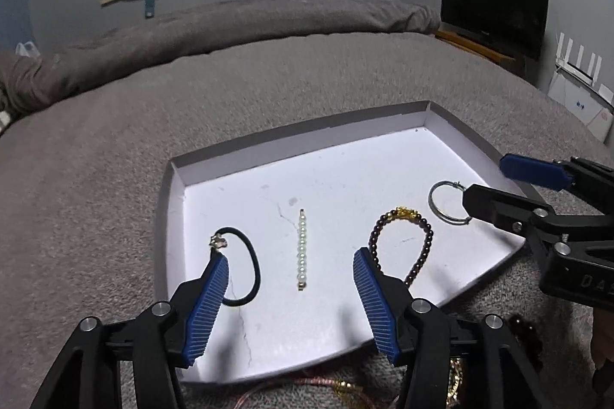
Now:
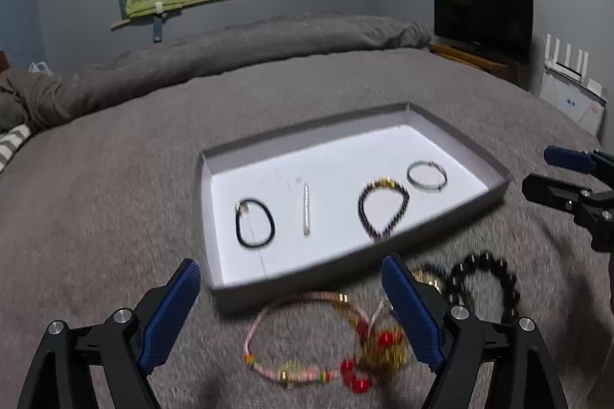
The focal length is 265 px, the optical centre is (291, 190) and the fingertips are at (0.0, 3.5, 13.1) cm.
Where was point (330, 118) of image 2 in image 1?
[334, 117]
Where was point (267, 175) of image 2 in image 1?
[254, 192]
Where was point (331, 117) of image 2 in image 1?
[335, 116]
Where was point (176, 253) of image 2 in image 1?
[139, 298]
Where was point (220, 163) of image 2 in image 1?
[196, 173]
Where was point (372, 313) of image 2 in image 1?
[380, 399]
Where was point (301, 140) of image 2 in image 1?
[298, 143]
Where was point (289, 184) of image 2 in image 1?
[280, 208]
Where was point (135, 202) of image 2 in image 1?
[97, 220]
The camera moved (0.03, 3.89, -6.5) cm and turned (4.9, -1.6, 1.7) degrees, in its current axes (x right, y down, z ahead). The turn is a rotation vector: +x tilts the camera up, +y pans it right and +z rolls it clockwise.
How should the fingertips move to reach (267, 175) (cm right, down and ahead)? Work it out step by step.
Match in image 1: (254, 192)
Lens distortion: small
Corrected for the turn = (254, 192) rotated by (-4.9, 1.6, -1.7) degrees = (262, 216)
Shift in y = 216 − 175 = 41 px
Pixels from centre = 216 − 190 = 26 px
Depth = (focal length × move down − pixels from centre × move ahead) / shift = (265 × 3.89 − 26 × (-6.5)) / 41 = (1030.85 − (-169)) / 41 = 1199.85 / 41 = 29.3 cm
Right of the camera = (x − centre x) × depth / focal length = (267 − 291) × 29.3 / 265 = -2.7 cm
Down from the camera = (y − centre y) × depth / focal length = (175 − 190) × 29.3 / 265 = -1.7 cm
Offset = (right, down, depth) − fingertips = (-2.7, -1.7, 29.3) − (0.0, 3.5, 13.1) = (-2.7, -5.2, 16.2) cm
Between the fingers? no
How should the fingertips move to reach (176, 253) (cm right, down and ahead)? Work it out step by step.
Match in image 1: (139, 298)
Lens distortion: too large to triangulate
Estimated depth ≈ 21.7 cm
Right of the camera ≈ -10.3 cm
Down from the camera ≈ 5.6 cm
Offset = (right, down, depth) − fingertips = (-10.3, 5.6, 21.7) − (0.0, 3.5, 13.1) = (-10.3, 2.1, 8.6) cm
Between the fingers? no
